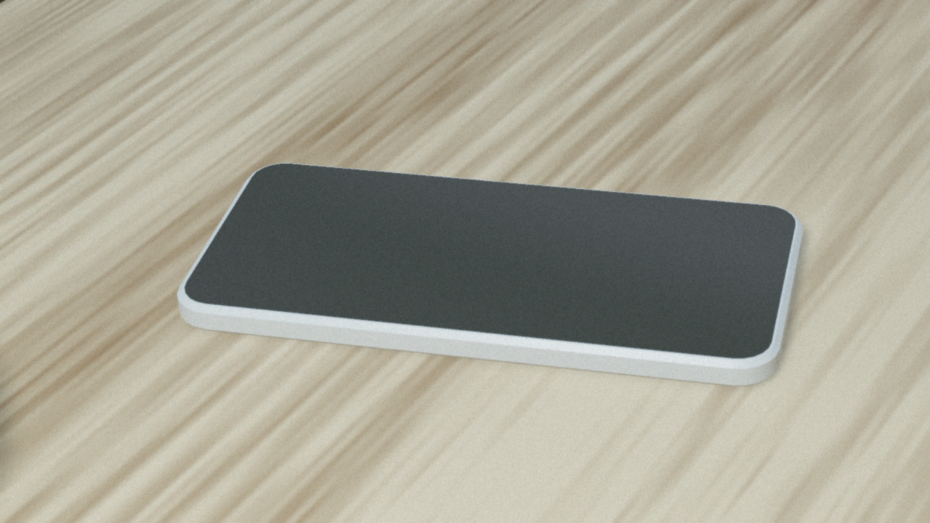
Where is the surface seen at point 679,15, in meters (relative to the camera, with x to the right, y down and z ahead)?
(0.070, -0.080, 0.678)

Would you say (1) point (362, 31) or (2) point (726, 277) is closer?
(2) point (726, 277)

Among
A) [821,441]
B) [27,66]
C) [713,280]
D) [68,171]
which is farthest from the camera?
[27,66]

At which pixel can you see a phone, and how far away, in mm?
(502, 272), 540 mm

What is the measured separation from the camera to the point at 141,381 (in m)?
0.521

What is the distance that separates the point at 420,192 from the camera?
1.888 ft

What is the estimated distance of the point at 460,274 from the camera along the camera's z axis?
540 mm

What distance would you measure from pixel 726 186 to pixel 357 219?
10.6 cm

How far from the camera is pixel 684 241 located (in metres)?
0.549

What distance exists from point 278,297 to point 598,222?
0.089 m

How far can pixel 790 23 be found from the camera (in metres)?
0.669

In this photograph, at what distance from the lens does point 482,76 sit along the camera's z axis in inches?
25.52

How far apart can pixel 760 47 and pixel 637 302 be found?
0.160m

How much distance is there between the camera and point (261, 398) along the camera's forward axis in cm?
51.3

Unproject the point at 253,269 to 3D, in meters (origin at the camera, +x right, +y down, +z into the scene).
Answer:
(-0.055, 0.002, 0.547)

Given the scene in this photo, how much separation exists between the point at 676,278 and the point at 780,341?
0.118ft

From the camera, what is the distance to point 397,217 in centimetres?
56.5
